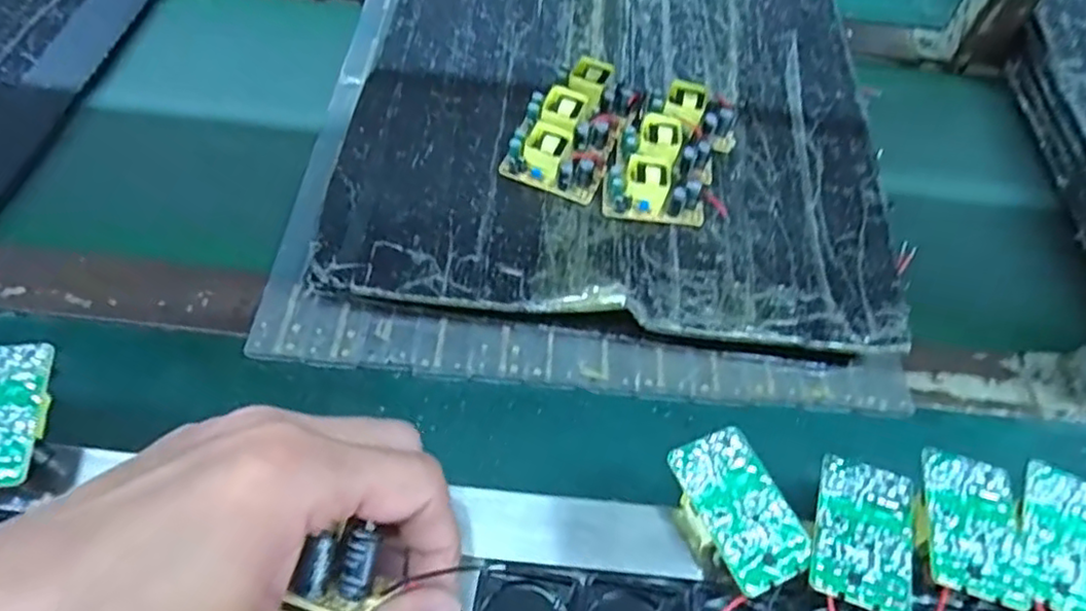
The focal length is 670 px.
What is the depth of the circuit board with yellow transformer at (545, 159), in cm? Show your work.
Edge pixels: (506, 153), (598, 187)
Real size ≈ 6.4 cm
Size in the image = sqrt((598 - 506)^2 + (187 - 153)^2) = 98 px
Distance from the camera = focal length * real size / size in the image = 670 * 6.4 / 98 = 43.8 cm
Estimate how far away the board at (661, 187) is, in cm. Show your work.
Edge pixels: (601, 200), (728, 213)
Real size ≈ 8.1 cm
Size in the image = sqrt((728 - 601)^2 + (213 - 200)^2) = 128 px
Distance from the camera = focal length * real size / size in the image = 670 * 8.1 / 128 = 42.4 cm
